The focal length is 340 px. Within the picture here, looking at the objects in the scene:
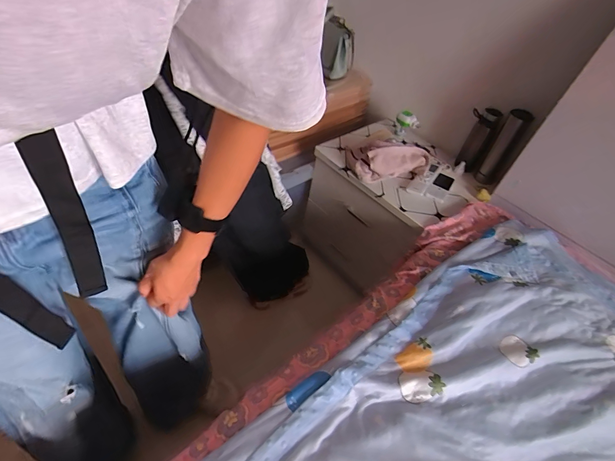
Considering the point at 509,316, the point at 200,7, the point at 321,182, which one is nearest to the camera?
the point at 200,7

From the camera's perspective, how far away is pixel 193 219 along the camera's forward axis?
16.21 inches

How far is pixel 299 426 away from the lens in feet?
1.642

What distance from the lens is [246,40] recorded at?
0.765 feet

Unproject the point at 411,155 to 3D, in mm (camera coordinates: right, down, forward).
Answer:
(304, -219, 994)

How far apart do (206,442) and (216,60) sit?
1.655 ft

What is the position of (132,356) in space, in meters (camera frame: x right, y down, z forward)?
(-0.324, 0.234, 0.626)

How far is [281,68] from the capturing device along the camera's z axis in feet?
0.816

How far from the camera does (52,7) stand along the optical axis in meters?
0.157

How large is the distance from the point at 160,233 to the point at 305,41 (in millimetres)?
368

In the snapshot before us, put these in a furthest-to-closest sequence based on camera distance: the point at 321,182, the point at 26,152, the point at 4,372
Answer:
the point at 321,182 → the point at 4,372 → the point at 26,152

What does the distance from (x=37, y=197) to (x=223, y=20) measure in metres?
0.257

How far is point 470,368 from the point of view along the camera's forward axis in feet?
1.882

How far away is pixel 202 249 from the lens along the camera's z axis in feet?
1.483

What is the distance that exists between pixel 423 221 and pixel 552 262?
11.37 inches

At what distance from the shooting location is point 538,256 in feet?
2.457

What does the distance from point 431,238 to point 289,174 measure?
1.632ft

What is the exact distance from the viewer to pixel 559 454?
0.508 m

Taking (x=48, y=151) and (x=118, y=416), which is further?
(x=118, y=416)

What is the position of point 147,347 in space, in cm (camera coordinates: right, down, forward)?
(-29.2, 21.4, 61.7)

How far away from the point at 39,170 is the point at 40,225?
113mm

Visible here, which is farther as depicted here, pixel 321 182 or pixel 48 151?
pixel 321 182
